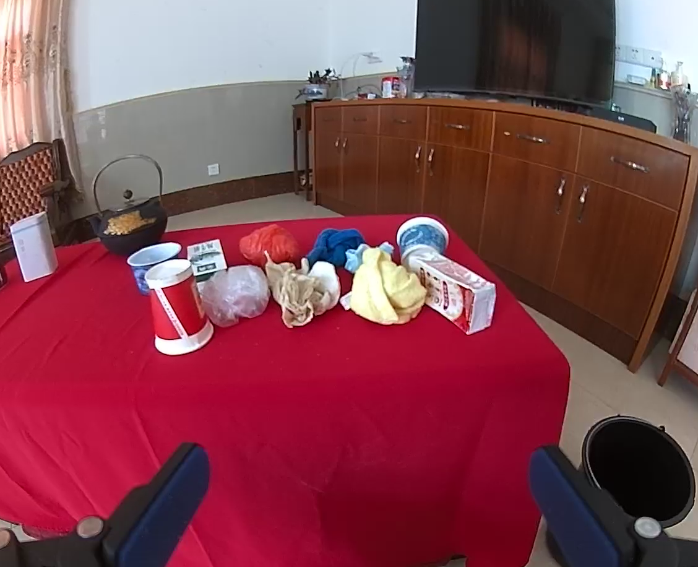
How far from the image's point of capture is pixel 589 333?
1.14 metres

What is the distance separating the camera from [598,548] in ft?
0.18

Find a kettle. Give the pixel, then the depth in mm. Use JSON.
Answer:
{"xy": [132, 224], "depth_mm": 610}

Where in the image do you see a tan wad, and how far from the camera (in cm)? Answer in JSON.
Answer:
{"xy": [299, 294], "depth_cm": 38.5}

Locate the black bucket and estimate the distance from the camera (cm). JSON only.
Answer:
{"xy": [640, 475], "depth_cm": 49.6}

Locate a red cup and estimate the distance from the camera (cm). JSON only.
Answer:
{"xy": [180, 307], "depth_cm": 34.6}

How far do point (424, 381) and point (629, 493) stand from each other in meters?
0.61

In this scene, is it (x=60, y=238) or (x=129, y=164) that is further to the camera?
(x=129, y=164)

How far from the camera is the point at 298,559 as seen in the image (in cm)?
41.6

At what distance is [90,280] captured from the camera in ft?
1.81

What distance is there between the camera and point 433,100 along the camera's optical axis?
153.6 centimetres

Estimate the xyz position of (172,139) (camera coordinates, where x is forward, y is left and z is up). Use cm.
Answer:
(248.8, 131.8, 112.4)

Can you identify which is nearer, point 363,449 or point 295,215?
point 363,449

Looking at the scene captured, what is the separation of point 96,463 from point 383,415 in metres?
0.35

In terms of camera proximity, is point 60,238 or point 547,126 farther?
point 60,238

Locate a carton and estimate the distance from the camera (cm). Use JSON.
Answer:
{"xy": [457, 294], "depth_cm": 38.2}

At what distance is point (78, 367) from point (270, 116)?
9.443ft

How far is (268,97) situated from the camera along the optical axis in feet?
8.94

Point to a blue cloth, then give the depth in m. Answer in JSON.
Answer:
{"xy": [338, 246], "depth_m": 0.529}

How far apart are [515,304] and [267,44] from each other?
2.99 meters

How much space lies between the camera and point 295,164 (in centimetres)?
303.8

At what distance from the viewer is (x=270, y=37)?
2516mm

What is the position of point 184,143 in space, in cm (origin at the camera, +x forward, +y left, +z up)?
(255.0, 124.1, 109.6)
